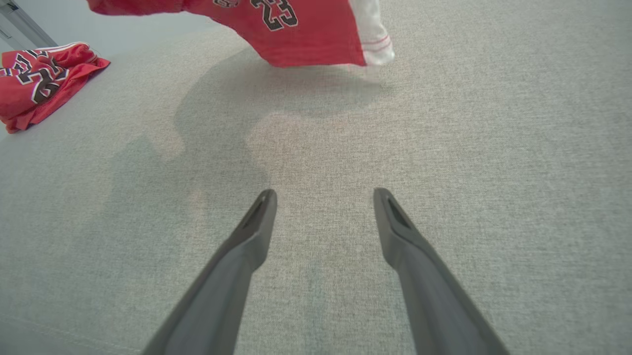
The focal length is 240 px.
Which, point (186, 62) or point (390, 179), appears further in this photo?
point (186, 62)

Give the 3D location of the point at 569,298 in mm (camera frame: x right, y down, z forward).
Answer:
(130, 62, 117)

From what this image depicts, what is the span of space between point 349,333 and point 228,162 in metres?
0.154

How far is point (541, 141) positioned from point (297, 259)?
180 millimetres

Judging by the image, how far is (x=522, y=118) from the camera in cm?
16.9

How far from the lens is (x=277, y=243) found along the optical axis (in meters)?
0.165

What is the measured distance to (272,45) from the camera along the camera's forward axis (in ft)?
0.733

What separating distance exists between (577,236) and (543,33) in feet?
0.647

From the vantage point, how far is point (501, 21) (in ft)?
0.770

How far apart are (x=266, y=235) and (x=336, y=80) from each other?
0.608ft

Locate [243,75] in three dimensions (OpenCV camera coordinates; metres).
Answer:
(-0.081, -0.114, 0.273)

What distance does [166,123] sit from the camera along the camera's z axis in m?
0.257

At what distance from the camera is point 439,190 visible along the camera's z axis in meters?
0.157

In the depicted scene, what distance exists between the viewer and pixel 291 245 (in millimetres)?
162

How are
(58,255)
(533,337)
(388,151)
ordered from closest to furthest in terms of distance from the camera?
1. (533,337)
2. (388,151)
3. (58,255)

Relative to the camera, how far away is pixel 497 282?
128 mm

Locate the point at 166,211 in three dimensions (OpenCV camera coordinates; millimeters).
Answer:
(-122, 29, 198)

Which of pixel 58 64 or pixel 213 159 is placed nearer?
pixel 213 159

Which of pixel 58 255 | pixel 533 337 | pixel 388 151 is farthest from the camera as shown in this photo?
pixel 58 255

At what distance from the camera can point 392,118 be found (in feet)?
0.631

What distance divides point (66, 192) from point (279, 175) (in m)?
0.241

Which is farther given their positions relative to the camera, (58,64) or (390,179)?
(58,64)

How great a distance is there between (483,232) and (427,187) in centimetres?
4.0
